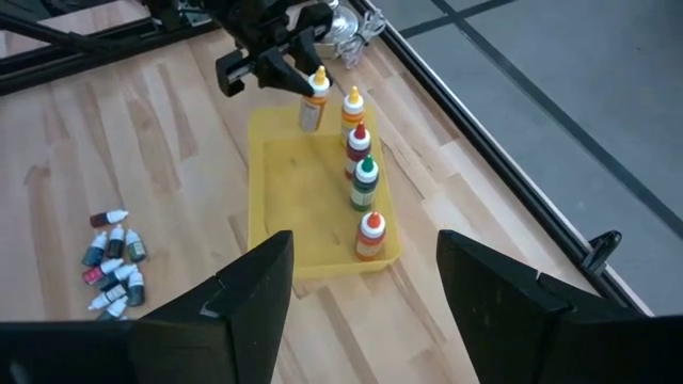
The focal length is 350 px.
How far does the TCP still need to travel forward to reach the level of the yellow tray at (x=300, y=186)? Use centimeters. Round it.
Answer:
about 41 cm
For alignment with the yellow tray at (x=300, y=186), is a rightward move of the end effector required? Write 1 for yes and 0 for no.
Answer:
0
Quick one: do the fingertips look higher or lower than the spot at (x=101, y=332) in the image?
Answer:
higher
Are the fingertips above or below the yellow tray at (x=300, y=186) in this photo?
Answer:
below
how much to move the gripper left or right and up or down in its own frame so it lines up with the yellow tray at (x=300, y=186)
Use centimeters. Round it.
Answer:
left by 7 cm / down by 13 cm
